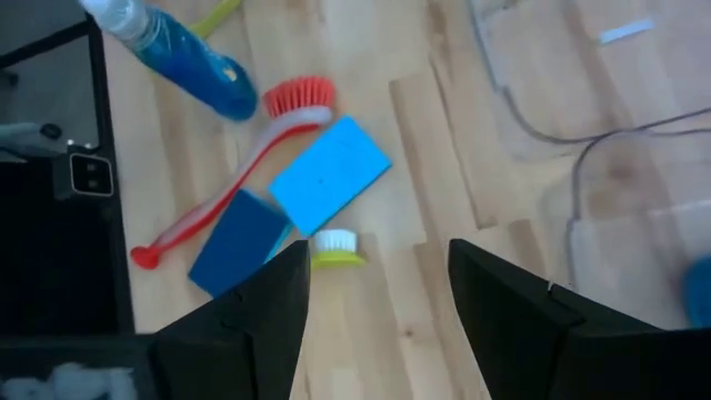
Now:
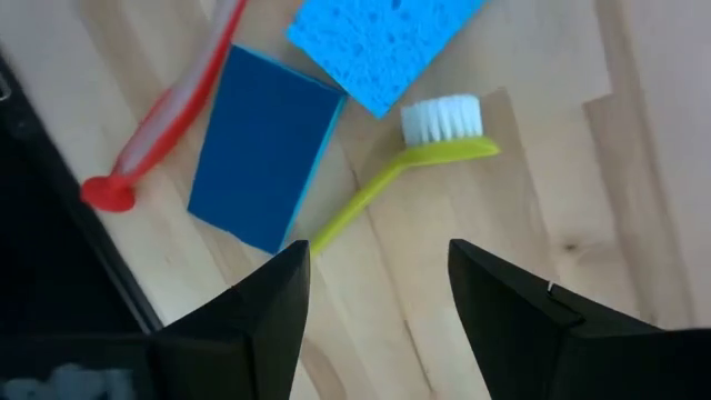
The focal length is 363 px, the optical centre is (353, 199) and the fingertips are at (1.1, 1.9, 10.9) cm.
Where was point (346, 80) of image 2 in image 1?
[291, 214]
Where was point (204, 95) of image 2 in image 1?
[217, 211]
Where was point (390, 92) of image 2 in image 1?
[313, 223]
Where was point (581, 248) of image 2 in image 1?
[416, 335]
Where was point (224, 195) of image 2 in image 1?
[212, 268]
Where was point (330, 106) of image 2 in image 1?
[281, 226]
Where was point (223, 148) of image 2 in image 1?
[219, 241]
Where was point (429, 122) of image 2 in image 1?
[329, 240]
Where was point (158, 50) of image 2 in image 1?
[201, 185]
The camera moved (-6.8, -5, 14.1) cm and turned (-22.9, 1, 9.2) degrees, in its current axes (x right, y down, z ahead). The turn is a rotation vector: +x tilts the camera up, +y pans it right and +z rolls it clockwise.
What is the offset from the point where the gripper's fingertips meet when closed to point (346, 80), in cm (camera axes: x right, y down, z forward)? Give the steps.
Match in image 1: (291, 214)
Lens distortion: small
Corrected for the turn = (291, 214) rotated by (22.9, -1, -9.2) degrees = (272, 75)
Parallax in x = 272 - 346 = -74 px
Pixels from centre = 272 - 353 = -81 px
Depth = (focal length * move right - pixels from centre * move ahead) / parallax = (363 * (-6.8) - (-81) * 14.1) / (-74) = (-2468.4 - (-1142.1)) / (-74) = -1326.3 / (-74) = 17.9 cm
Right of the camera = (x - centre x) * depth / focal length = (346 - 353) * 17.9 / 363 = -0.3 cm
Down from the camera = (y - centre y) * depth / focal length = (80 - 199) * 17.9 / 363 = -5.9 cm
Offset = (right, down, depth) - fingertips = (-0.3, -5.9, 17.9) - (1.1, 1.9, 10.9) = (-1.4, -7.8, 7.0) cm
Between the fingers? no
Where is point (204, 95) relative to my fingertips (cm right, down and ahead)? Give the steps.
Match in image 1: (217, 211)
Lens distortion: small, but the point shifts too little to triangulate reliably
Estimated depth ~ 19.5 cm
Right of the camera = (x - centre x) * depth / focal length = (204 - 353) * 19.5 / 363 = -8.0 cm
Down from the camera = (y - centre y) * depth / focal length = (95 - 199) * 19.5 / 363 = -5.6 cm
Offset = (right, down, depth) - fingertips = (-8.0, -5.6, 19.5) - (1.1, 1.9, 10.9) = (-9.1, -7.5, 8.6) cm
Between the fingers? no
